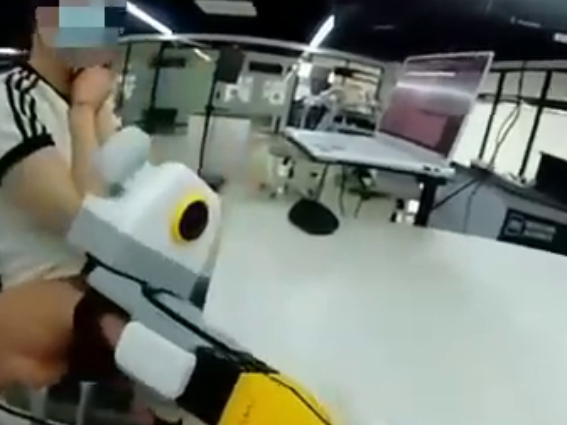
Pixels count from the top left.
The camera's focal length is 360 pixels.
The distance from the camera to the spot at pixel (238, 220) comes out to 57 cm.
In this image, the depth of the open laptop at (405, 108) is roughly 79 cm.
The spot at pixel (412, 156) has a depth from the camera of 68 cm.
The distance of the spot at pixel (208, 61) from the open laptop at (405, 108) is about 541 cm.
